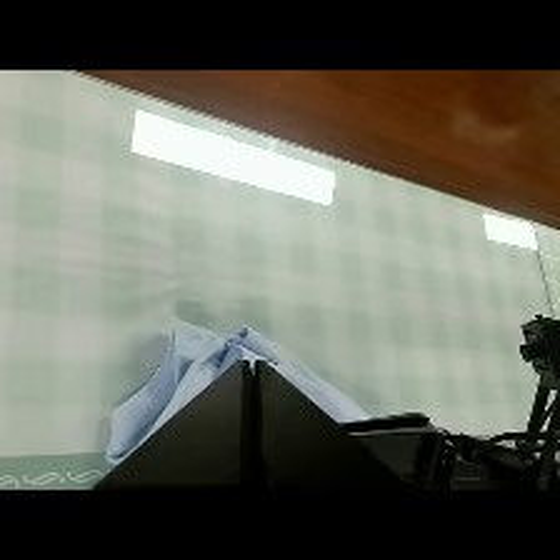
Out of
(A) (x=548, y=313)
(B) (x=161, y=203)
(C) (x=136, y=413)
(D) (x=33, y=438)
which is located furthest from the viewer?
(A) (x=548, y=313)

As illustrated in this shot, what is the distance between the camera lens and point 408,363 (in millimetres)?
764

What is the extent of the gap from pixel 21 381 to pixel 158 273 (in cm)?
16.6

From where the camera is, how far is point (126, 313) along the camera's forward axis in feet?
1.812

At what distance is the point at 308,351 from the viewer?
671mm

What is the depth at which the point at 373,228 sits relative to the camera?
0.802 meters

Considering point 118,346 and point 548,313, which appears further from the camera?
point 548,313

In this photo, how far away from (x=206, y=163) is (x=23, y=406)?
0.323 metres

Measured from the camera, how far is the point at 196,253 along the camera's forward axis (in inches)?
24.35

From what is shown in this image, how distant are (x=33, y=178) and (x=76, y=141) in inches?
2.45

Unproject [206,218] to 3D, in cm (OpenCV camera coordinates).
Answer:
(-5.8, -7.6, 63.9)

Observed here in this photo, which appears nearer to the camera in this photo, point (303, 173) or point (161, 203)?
point (161, 203)

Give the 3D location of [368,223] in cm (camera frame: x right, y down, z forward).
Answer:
(14.4, -8.8, 79.9)

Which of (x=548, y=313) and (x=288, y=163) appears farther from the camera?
(x=548, y=313)

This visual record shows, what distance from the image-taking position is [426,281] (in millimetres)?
836

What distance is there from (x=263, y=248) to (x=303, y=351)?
12.3 cm

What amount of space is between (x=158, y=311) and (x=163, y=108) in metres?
0.229

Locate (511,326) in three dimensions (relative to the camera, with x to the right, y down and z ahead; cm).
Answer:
(38.9, 5.7, 93.2)

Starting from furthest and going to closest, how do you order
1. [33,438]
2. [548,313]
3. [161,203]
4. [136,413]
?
[548,313], [161,203], [136,413], [33,438]

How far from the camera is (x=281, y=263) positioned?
685 millimetres

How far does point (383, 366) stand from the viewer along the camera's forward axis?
73.5 cm

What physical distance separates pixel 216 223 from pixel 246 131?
0.133 metres

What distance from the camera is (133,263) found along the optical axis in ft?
1.876
